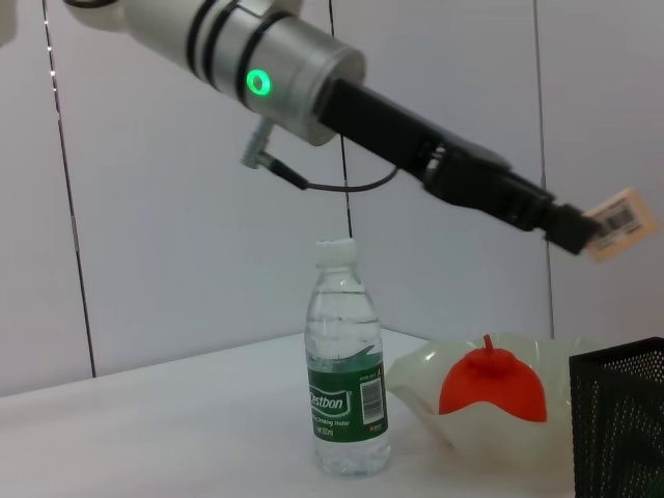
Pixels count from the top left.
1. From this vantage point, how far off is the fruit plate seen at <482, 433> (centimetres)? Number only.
44.3
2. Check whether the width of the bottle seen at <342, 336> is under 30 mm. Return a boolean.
False
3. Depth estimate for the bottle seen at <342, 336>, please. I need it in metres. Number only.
0.464
